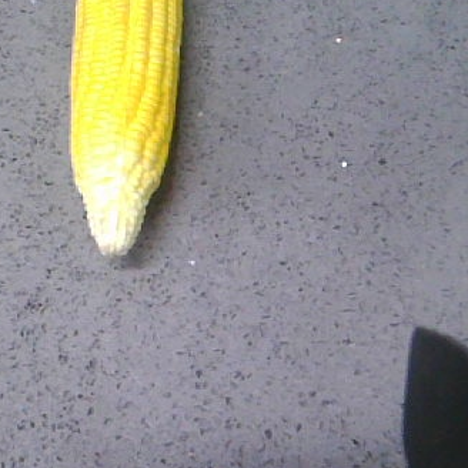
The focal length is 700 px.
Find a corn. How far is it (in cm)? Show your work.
Pixel: (130, 2)
Endpoints: (70, 83), (175, 90)
Apparent size = √((175 − 70)² + (90 − 83)²) = 105 px
Physical size ≈ 4.6 cm
Distance = focal length × physical size ÷ apparent size = 700 × 4.6 ÷ 105 = 30.7 cm
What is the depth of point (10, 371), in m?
0.270
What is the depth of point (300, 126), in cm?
33.6
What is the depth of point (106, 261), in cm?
29.6
